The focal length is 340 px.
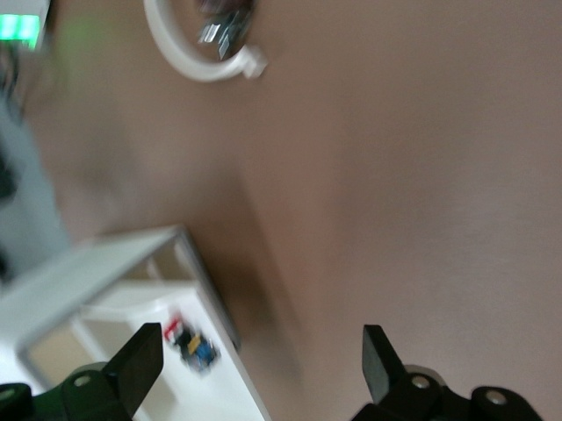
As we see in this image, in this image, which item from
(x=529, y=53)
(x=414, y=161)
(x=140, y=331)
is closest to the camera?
(x=140, y=331)

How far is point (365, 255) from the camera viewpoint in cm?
44.8

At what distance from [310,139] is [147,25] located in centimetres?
27.0

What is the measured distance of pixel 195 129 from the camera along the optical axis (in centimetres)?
49.0

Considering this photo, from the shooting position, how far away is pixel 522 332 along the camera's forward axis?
392mm

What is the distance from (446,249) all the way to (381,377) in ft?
1.027

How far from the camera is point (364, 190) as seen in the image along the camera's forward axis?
1.338 ft

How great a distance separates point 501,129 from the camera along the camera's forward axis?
31.4cm

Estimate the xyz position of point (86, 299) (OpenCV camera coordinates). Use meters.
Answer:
(-0.265, 0.115, 0.454)

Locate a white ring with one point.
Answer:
[189,61]

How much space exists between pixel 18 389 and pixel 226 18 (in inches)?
15.23

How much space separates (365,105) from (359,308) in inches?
11.28

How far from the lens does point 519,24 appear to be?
27.6 cm

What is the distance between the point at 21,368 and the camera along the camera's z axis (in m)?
0.395

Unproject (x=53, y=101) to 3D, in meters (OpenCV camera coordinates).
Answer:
(-0.426, -0.209, 0.623)

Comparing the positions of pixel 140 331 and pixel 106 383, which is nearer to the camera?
pixel 106 383

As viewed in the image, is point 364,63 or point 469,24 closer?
point 469,24

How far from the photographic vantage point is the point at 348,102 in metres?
0.369

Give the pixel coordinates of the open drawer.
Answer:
(219, 351)
